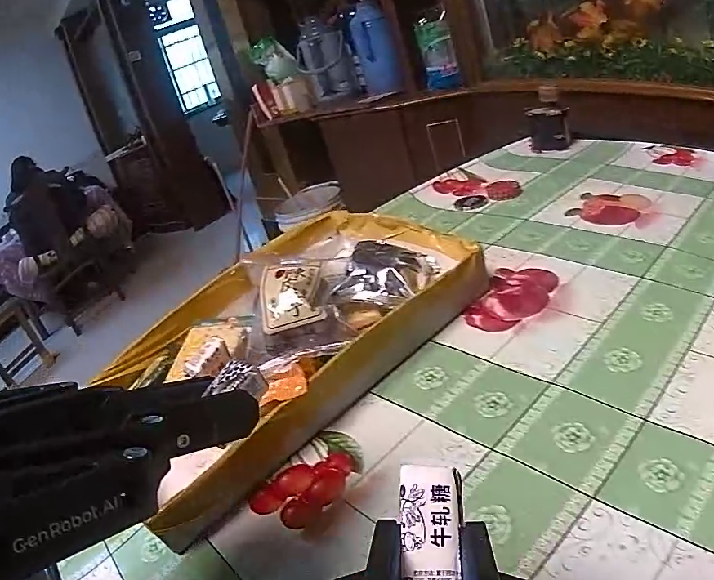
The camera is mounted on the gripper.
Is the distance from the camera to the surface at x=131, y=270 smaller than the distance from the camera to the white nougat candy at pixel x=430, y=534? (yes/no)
no
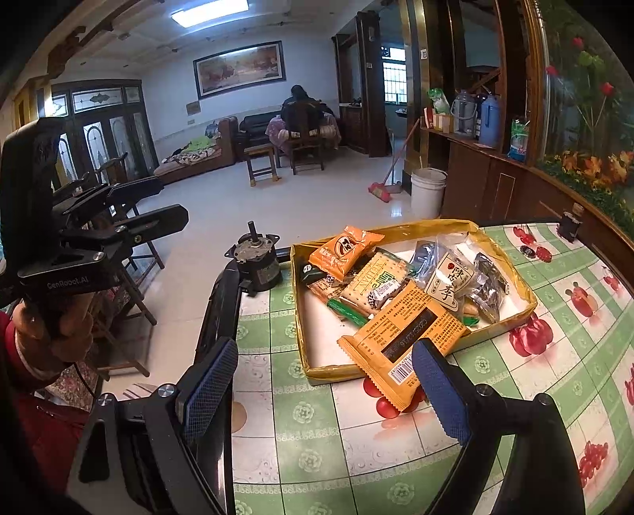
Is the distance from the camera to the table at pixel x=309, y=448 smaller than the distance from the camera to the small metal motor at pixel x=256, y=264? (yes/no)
yes
